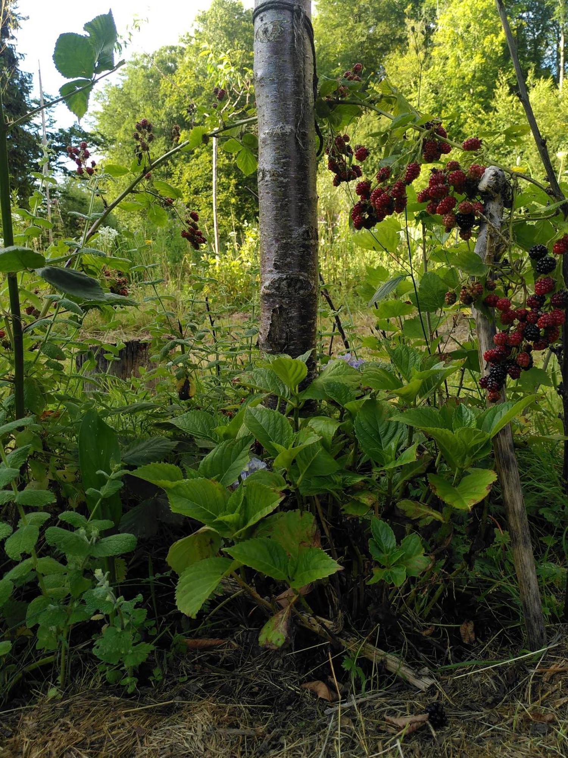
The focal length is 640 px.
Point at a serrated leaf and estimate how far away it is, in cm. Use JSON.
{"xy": [464, 488], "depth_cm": 78.8}
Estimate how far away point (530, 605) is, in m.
0.861
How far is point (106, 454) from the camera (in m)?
0.926
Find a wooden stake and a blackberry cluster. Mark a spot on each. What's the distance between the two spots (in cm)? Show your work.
Wooden stake: at (506, 435), depth ~ 89.3 cm
Blackberry cluster: at (450, 197), depth ~ 91.6 cm
Difference across the image ~ 34.6 cm
Depth difference = 91.6 - 89.3 = 2.3 cm
Distance = sqrt(difference across the image**2 + depth difference**2) = sqrt(34.6**2 + 2.3**2) = 34.7 cm
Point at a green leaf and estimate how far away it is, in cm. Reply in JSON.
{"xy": [98, 460], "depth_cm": 92.1}
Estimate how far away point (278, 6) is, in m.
1.083
